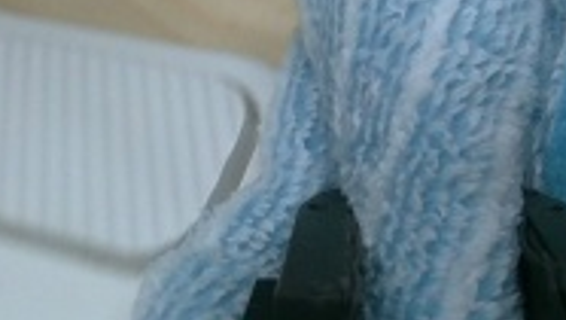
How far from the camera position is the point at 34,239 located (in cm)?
13.9

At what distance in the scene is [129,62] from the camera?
160 mm

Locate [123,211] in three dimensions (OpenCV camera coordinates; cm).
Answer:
(-3.2, 1.1, 13.8)

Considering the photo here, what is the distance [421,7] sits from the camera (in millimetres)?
84

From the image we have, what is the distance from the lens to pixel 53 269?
5.28 inches

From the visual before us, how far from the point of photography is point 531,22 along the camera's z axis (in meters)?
0.083

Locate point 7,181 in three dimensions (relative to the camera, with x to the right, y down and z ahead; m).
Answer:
(-0.057, 0.005, 0.148)

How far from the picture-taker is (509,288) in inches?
2.98

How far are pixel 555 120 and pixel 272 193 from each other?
4.1 cm

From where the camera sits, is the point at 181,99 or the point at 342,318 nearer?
the point at 342,318

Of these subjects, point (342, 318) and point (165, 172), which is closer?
point (342, 318)

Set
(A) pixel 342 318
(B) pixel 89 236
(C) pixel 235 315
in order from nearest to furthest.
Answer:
(A) pixel 342 318, (C) pixel 235 315, (B) pixel 89 236

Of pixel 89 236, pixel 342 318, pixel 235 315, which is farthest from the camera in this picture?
pixel 89 236

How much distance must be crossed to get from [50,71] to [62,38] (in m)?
0.010

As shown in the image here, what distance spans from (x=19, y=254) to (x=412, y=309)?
0.298ft

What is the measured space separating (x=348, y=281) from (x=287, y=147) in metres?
0.035

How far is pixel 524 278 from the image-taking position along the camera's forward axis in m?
0.076

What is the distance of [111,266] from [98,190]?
0.059ft

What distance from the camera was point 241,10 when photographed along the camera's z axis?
0.162 m

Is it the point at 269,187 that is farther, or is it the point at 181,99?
the point at 181,99

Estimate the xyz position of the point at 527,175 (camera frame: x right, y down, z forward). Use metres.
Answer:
(0.034, 0.002, 0.087)

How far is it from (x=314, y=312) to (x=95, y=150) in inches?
3.69

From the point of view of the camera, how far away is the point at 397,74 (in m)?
0.084
